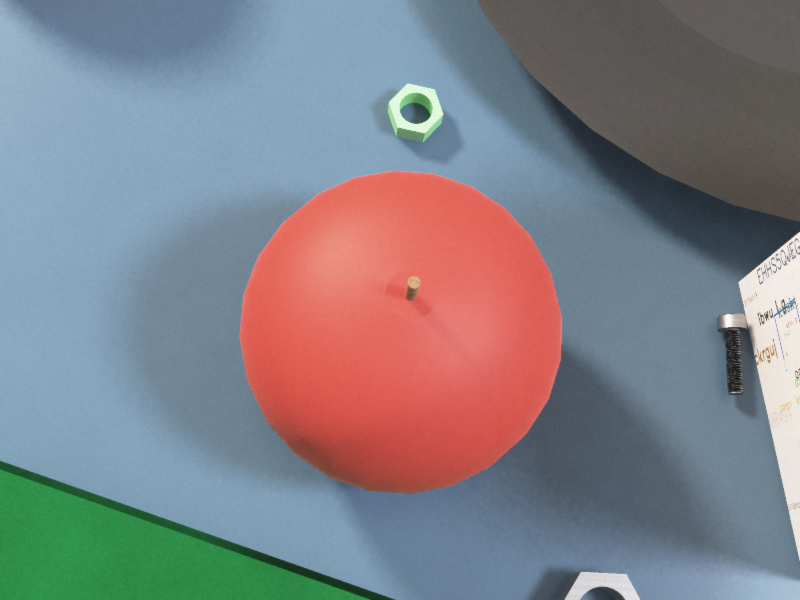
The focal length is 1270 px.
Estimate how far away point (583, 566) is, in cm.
31.7
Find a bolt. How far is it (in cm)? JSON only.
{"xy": [733, 348], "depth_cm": 32.8}
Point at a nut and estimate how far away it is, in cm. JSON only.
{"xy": [420, 98], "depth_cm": 34.2}
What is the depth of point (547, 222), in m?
0.339
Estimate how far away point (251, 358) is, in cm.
27.8
